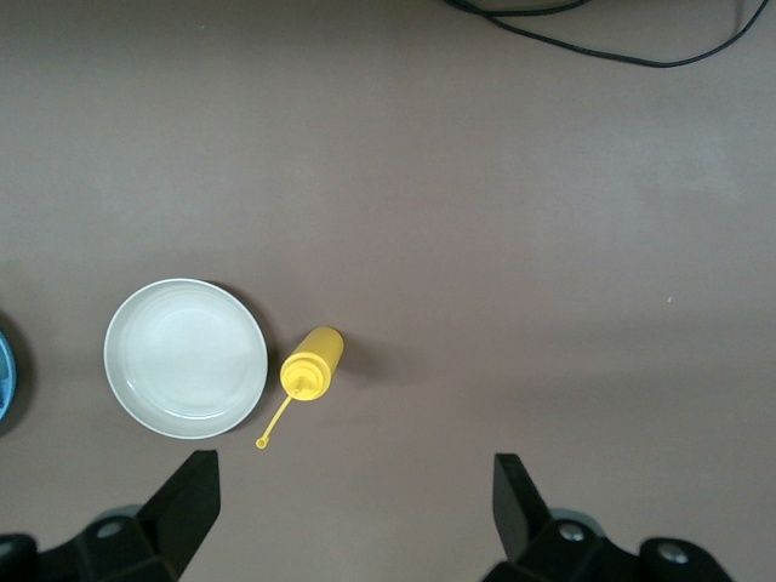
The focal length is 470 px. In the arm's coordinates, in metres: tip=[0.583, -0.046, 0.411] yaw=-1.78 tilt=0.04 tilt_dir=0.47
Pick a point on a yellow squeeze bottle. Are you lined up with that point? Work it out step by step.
Yellow squeeze bottle: pixel (308, 369)
Spot straight below the gripper: (388, 313)
Offset right in the picture ≈ -0.069 m
Offset up in the picture ≈ -0.031 m
Picture right, in the arm's axes = (cos(yaw), sin(yaw)) = (cos(-1.78), sin(-1.78)) = (-0.208, -0.978)
Picture up, in the arm's axes = (-sin(yaw), cos(yaw)) = (0.978, -0.208)
Move = offset right · picture right + offset up · picture up = -0.069 · (-0.208, -0.978) + (-0.031) · (0.978, -0.208) = (-0.016, 0.074) m
Target = tip + move = (0.583, -0.046) + (-0.016, 0.074) = (0.567, 0.028) m
Distance to move = √((-0.016)² + 0.074²) = 0.076 m
Lined up (within 0.02 m)? 0.076 ≥ 0.02, so no
